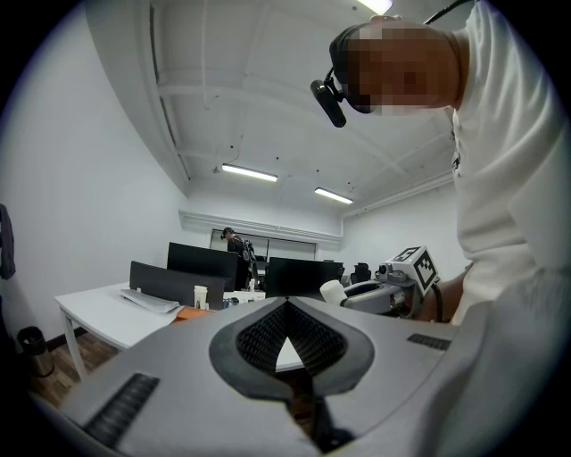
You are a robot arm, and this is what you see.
The distance from the camera to point (195, 250) is 3 ft.
Point (198, 174) appears at a camera distance of 12 ft.
The 3D distance between point (335, 141) and point (172, 293) comes to 11 ft.
In camera coordinates, point (376, 175) has a depth of 10 ft.
The z-distance from the camera to point (335, 141) is 8 ft.
The distance between the lens and point (172, 293) is 3 ft.
The camera is separated from point (221, 189) by 13 ft.
The range from the camera to point (263, 240) is 15 ft.
